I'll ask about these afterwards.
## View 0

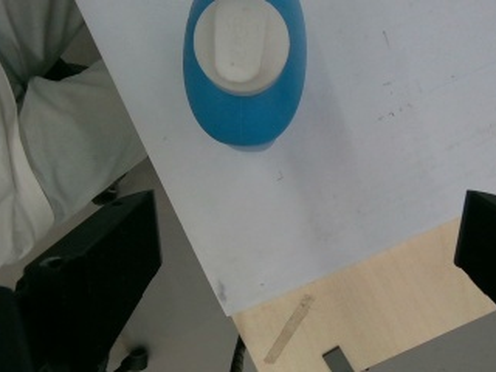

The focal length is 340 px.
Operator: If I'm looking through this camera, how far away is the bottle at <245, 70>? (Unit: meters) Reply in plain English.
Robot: 0.108 m from the camera.
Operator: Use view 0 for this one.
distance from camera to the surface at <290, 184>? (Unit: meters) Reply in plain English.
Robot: I'd say 0.312 m.
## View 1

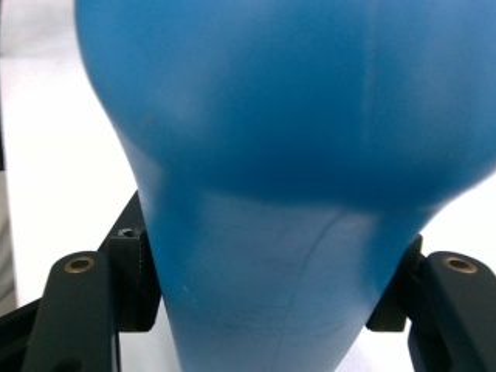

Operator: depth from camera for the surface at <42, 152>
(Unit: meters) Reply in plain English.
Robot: It's about 0.258 m away.
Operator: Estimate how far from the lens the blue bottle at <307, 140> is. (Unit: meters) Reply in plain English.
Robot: That's 0.038 m.
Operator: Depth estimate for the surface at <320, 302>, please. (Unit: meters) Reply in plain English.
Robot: 0.063 m.
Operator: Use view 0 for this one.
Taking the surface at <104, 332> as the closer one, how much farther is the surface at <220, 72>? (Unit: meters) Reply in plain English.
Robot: I'd say 0.033 m.
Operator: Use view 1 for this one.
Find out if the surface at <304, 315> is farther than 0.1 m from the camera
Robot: no
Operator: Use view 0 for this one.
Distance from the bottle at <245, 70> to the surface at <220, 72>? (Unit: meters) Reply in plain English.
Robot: About 0.008 m apart.
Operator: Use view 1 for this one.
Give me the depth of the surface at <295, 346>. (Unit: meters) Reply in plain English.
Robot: 0.077 m, roughly.
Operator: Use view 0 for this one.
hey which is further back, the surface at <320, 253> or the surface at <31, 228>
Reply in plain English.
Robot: The surface at <31, 228> sits farther back.
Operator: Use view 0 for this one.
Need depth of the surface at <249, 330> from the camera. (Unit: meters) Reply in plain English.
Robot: I'd estimate 0.349 m.
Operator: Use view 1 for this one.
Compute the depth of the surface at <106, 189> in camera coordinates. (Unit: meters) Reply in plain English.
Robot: I'd estimate 0.239 m.
